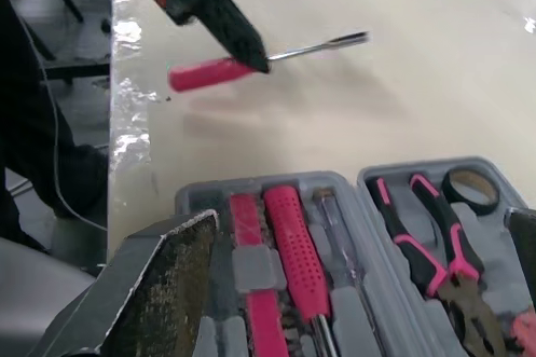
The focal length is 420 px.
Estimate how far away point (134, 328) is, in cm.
6.1
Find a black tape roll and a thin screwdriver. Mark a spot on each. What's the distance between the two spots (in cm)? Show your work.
Black tape roll: at (462, 176), depth ≈ 31.2 cm
Thin screwdriver: at (211, 72), depth ≈ 35.6 cm
Gap in the image plane ≈ 21.7 cm
Depth gap = 35.6 - 31.2 = 4.4 cm
Distance = sqrt(gap in the image plane^2 + depth gap^2) = sqrt(21.7^2 + 4.4^2) = 22.1 cm
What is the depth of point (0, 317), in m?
0.316
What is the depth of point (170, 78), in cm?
35.9
